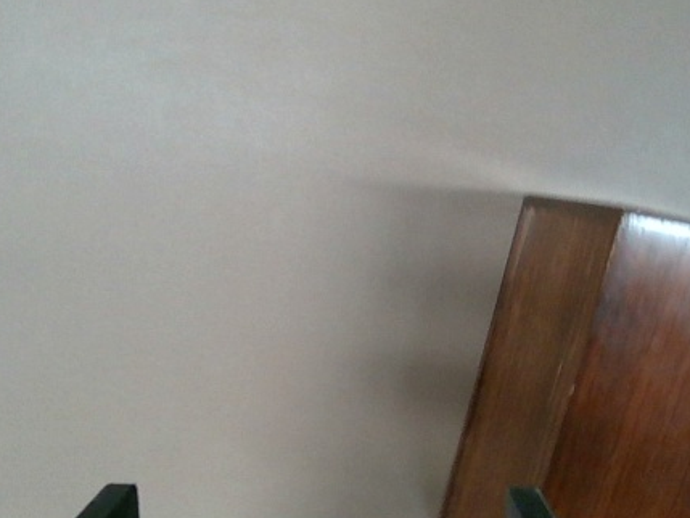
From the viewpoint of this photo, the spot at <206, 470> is 61 centimetres away.
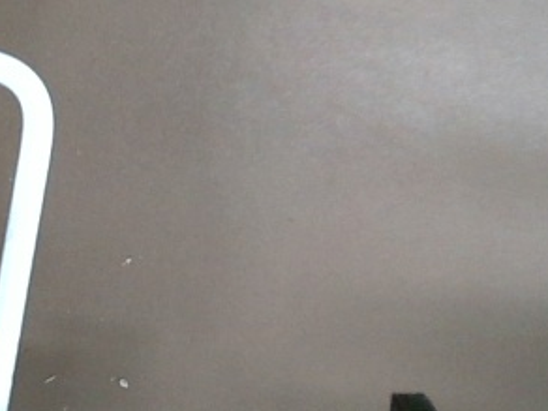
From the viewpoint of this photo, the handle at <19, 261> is 15 centimetres away.
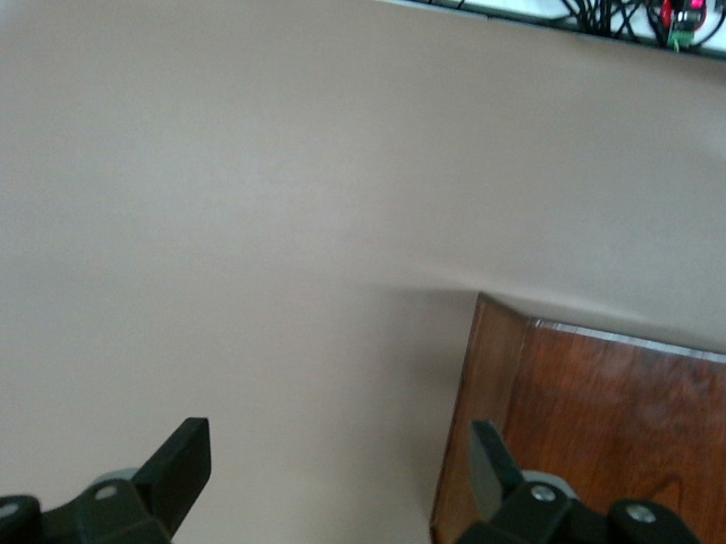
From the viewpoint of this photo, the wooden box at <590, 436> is 39 centimetres away.
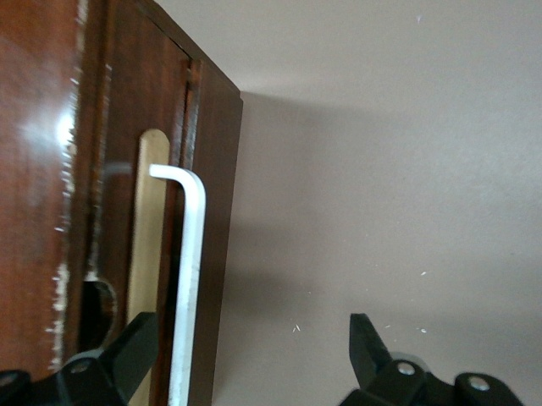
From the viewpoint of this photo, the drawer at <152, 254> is 19 centimetres away.
